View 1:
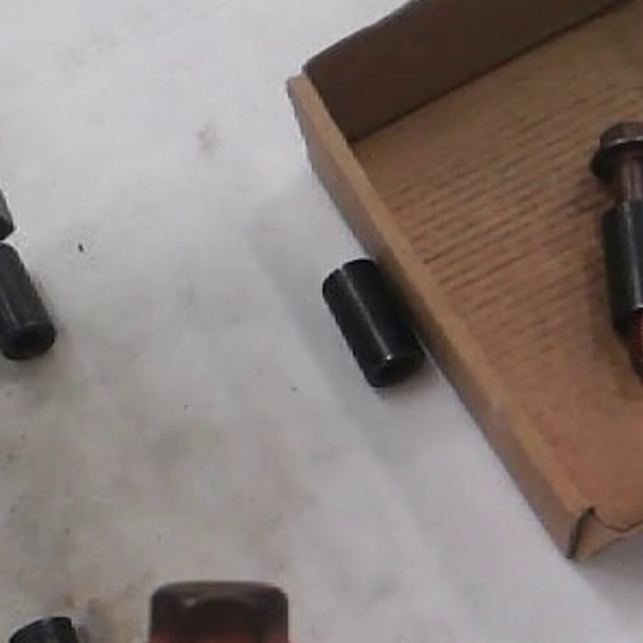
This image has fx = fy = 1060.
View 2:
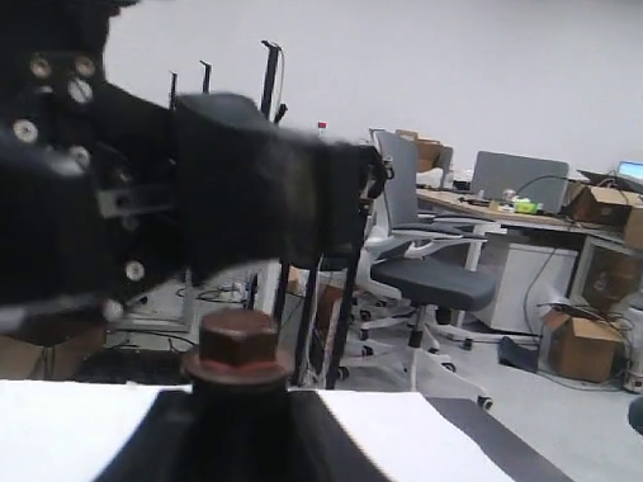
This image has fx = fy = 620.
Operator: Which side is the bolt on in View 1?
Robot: left
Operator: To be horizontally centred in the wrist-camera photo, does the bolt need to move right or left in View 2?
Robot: right
